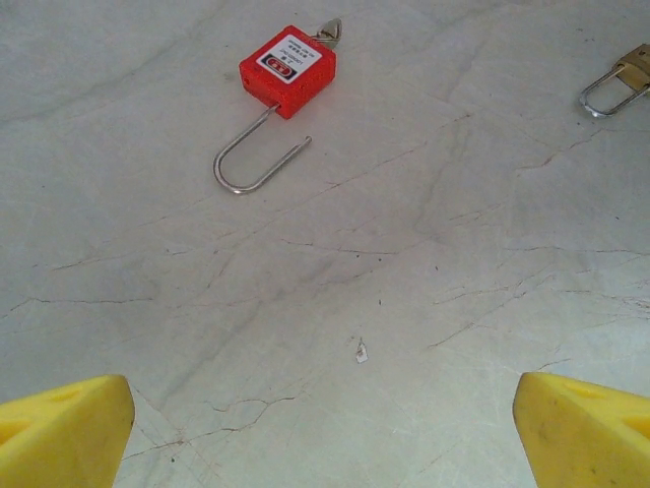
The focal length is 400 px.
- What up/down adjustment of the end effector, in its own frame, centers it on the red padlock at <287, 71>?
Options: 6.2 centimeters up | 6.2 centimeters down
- 6.2 centimeters up
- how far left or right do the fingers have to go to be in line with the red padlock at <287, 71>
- 1.8 centimeters left
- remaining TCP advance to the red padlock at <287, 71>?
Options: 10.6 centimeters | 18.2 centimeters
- 18.2 centimeters
